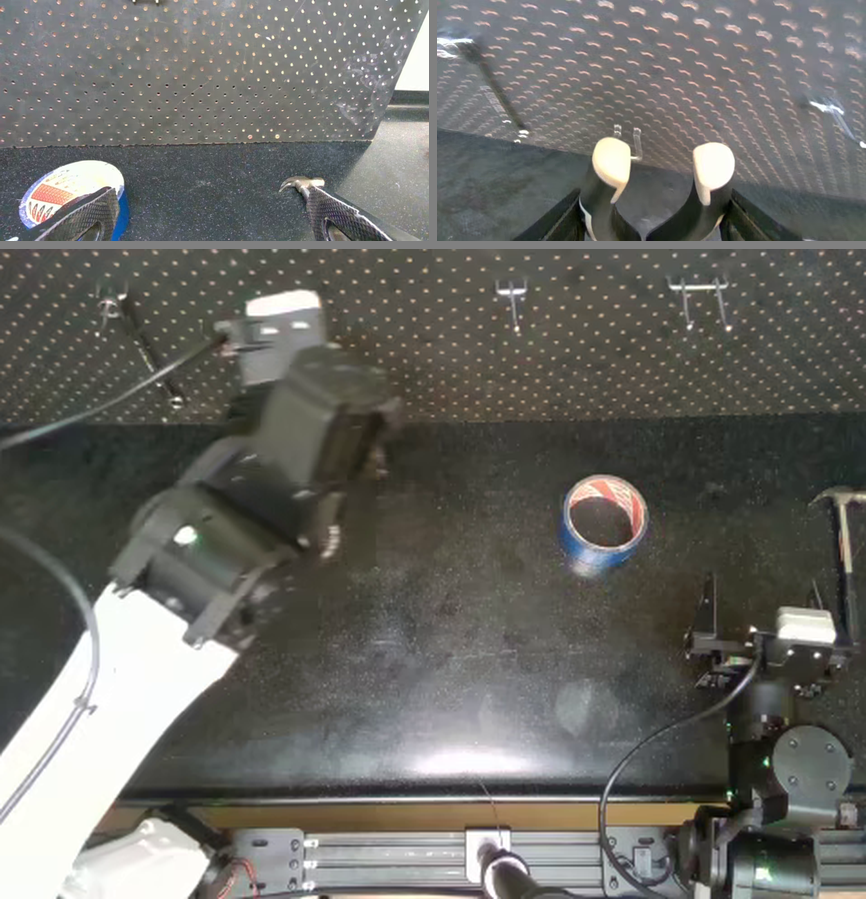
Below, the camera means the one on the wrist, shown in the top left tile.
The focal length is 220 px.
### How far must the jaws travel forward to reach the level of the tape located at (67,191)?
11 cm.

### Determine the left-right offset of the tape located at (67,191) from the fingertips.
Roughly 17 cm left for the tape located at (67,191).

